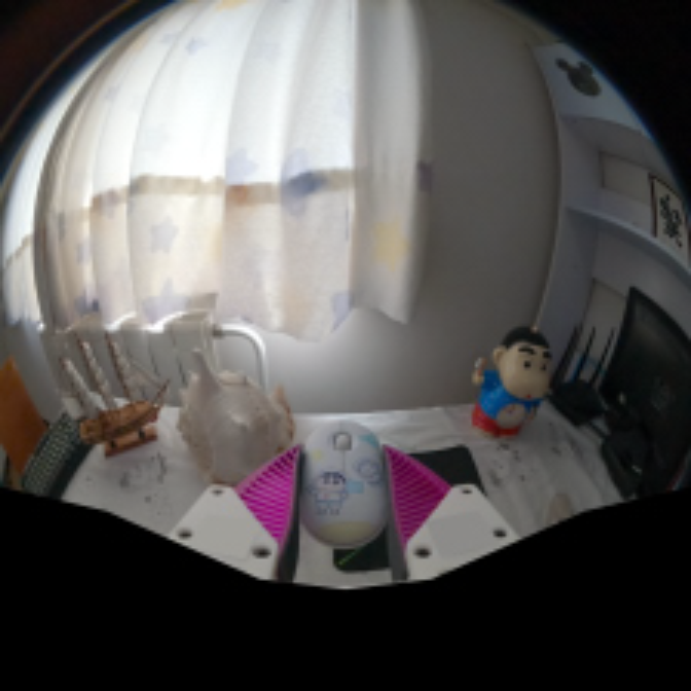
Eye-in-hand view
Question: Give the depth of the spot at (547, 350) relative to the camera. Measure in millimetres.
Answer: 373 mm

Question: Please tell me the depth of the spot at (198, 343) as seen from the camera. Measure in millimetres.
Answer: 578 mm

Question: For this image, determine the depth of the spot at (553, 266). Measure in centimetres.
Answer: 60.2 cm

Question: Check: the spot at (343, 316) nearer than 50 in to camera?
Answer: yes

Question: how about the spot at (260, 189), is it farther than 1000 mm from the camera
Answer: no

